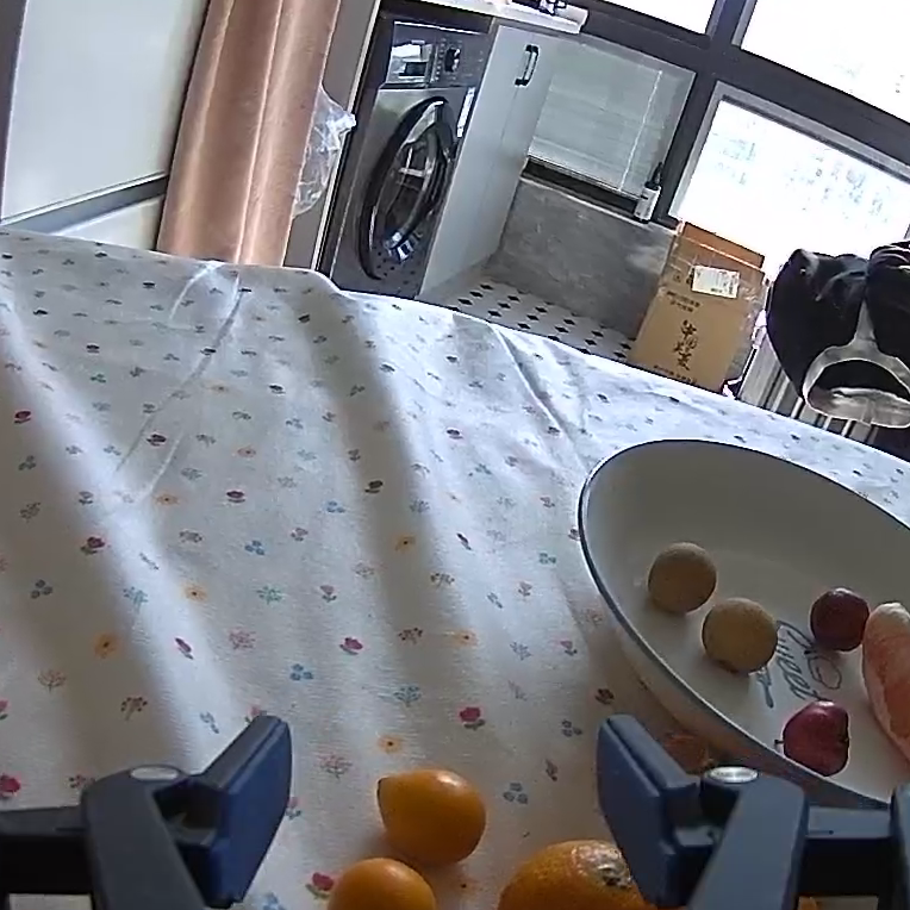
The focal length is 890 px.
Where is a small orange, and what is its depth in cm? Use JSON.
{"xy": [428, 808], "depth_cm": 21.1}
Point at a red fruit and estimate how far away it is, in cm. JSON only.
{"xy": [817, 731], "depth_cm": 26.3}
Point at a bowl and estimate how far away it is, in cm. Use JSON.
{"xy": [785, 533], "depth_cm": 37.5}
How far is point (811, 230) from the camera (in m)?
2.564
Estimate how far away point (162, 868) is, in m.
0.077
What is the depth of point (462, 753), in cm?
24.7
